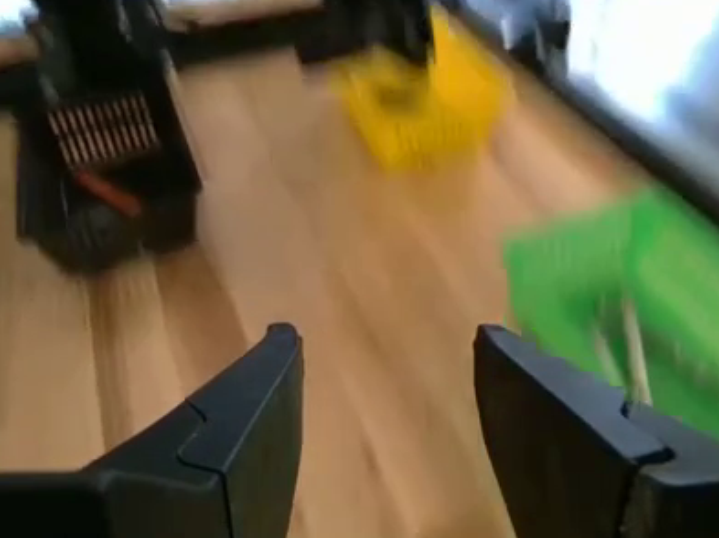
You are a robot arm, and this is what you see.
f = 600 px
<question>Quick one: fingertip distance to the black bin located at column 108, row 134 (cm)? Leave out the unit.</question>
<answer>43.2</answer>
